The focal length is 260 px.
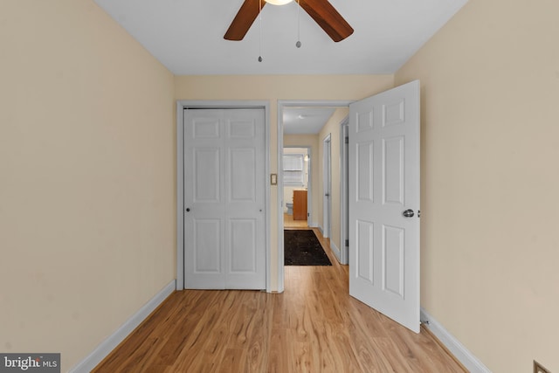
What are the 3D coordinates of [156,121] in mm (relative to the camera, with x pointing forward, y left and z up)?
(2549, 1196, 630)

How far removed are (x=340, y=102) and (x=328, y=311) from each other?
2.15m

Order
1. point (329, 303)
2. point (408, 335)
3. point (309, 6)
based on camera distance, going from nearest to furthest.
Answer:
point (309, 6) < point (408, 335) < point (329, 303)

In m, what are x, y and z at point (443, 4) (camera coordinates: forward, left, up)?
(1.75, -1.09, 1.21)

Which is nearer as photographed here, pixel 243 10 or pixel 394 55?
pixel 243 10

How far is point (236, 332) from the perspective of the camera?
2127mm

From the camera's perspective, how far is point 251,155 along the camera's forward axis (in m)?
2.94

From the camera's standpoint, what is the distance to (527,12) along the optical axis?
1336mm

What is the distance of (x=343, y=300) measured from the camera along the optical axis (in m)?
2.69

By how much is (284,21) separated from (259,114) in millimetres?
1117

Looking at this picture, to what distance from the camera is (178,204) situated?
294cm

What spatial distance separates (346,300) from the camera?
2693 millimetres

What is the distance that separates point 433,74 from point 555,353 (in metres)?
1.91

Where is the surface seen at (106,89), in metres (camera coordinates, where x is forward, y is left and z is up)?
(1.82, 1.21, 0.67)

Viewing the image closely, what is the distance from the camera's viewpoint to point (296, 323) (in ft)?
7.41

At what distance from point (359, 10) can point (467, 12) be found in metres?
0.70

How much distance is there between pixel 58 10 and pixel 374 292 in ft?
10.3

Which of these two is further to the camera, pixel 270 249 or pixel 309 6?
pixel 270 249

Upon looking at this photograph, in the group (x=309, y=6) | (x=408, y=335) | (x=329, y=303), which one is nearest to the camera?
(x=309, y=6)

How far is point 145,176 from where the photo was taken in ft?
7.70

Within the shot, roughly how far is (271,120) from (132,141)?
4.55 ft

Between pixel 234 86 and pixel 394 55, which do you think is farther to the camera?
pixel 234 86

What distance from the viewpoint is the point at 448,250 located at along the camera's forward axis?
1.95 m
